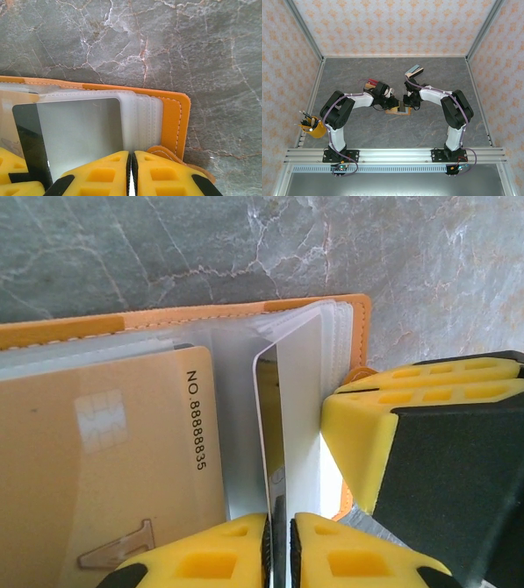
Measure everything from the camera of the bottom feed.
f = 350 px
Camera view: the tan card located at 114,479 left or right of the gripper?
Left.
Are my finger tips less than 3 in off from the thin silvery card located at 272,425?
Yes.
